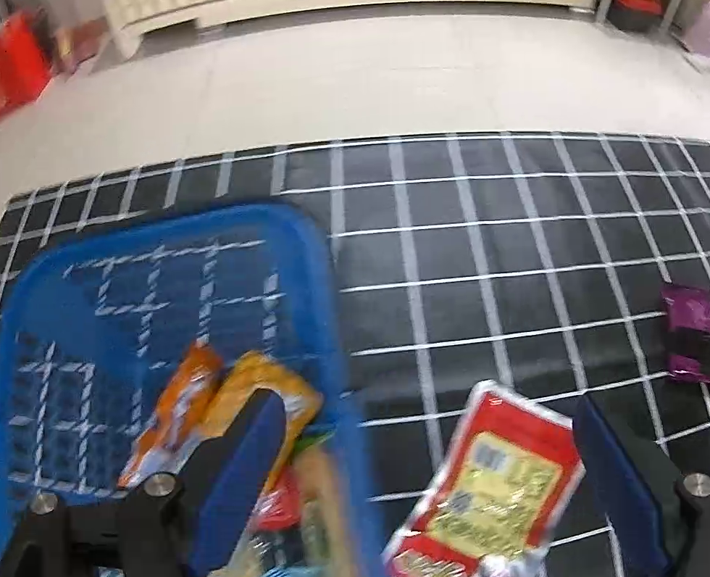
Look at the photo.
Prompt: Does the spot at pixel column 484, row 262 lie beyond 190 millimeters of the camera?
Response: yep

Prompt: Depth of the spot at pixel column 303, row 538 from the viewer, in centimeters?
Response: About 22.1 centimeters.

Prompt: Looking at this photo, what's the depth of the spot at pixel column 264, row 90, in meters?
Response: 1.129 meters from the camera.

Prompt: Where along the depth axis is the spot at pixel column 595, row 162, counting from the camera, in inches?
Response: 13.9 inches from the camera.

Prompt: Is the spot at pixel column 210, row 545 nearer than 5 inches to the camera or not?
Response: yep

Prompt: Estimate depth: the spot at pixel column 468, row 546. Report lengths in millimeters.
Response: That's 218 millimeters.

